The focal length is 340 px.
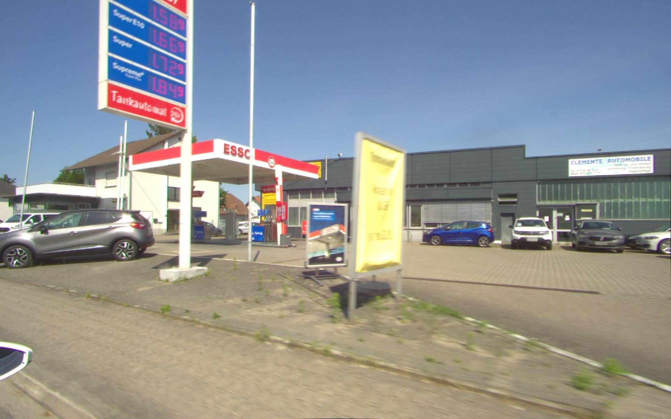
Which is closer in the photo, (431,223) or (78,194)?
(431,223)

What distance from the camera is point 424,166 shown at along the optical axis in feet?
79.3

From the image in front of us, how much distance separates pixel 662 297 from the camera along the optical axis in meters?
6.10

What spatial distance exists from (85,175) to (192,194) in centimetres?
4135

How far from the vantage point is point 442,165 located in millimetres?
23747

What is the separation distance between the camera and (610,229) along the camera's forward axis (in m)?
16.0

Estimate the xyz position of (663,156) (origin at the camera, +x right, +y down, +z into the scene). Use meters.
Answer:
(18.22, -3.19, 19.09)

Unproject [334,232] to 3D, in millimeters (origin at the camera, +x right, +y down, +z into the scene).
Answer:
(-32, 313, 6975)

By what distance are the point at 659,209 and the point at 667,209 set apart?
0.35 meters

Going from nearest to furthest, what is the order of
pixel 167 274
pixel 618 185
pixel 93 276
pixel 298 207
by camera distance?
1. pixel 167 274
2. pixel 93 276
3. pixel 618 185
4. pixel 298 207

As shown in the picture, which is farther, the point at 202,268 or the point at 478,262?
the point at 478,262

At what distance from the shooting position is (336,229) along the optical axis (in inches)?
276

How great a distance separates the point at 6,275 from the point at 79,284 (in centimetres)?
307

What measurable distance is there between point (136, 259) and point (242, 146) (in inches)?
306

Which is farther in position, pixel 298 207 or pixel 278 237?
pixel 298 207

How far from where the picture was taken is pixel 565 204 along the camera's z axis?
2093cm

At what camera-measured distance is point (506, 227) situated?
73.2 feet

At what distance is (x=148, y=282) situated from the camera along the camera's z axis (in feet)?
22.8

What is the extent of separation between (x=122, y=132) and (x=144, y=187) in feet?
70.5

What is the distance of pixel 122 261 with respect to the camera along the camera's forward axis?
9948 millimetres

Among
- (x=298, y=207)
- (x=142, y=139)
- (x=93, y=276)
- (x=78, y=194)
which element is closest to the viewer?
(x=93, y=276)

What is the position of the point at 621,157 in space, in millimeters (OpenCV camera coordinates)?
(16495, -3223, 19818)

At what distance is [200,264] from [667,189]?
24.4m
